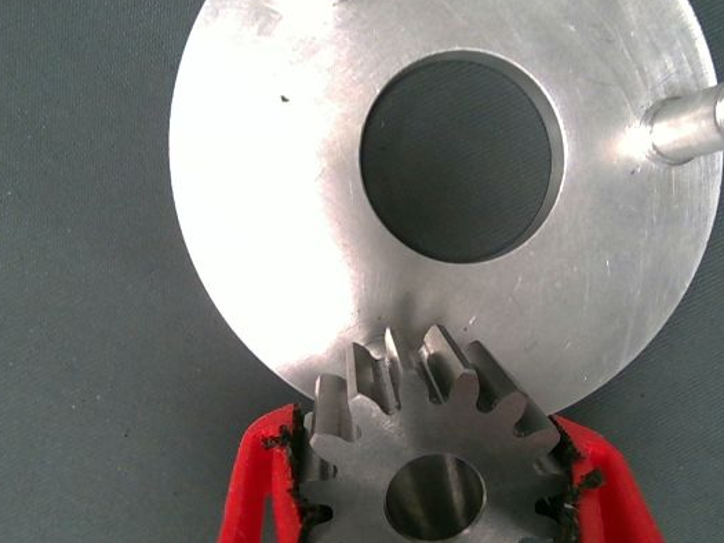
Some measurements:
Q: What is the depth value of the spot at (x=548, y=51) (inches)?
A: 5.0 in
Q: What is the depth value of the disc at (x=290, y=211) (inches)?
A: 4.9 in
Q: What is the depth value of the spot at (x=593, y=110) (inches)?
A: 5.1 in
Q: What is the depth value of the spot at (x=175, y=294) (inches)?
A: 5.0 in
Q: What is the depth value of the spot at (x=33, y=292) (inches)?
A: 4.9 in
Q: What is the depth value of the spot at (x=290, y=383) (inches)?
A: 5.0 in
